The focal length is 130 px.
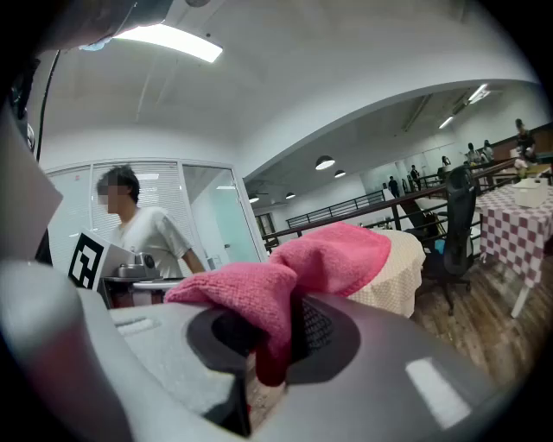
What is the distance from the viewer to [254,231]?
2.530m

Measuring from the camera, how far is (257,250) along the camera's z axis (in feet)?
8.168

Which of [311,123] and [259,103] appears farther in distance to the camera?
[259,103]

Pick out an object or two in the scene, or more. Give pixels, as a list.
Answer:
- cloth (320, 258)

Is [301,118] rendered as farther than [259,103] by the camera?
No

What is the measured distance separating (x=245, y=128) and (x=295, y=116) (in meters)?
1.225

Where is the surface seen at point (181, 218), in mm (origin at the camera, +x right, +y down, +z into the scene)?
(-1306, -15, 1565)

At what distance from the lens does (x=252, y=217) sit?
2.572m

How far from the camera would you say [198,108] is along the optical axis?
1.995 meters

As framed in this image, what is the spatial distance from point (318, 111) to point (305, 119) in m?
0.239

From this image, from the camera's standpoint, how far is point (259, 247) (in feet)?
8.285

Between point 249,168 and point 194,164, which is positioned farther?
point 249,168

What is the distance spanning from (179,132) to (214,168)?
94.6cm

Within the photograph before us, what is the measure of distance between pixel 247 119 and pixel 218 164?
127.3 centimetres

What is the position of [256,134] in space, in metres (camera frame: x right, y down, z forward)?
(-0.421, -1.745, 2.359)

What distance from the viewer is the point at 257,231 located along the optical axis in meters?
2.563

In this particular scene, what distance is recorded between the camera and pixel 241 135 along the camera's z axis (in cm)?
258.9

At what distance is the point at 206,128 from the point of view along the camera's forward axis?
2.129 metres
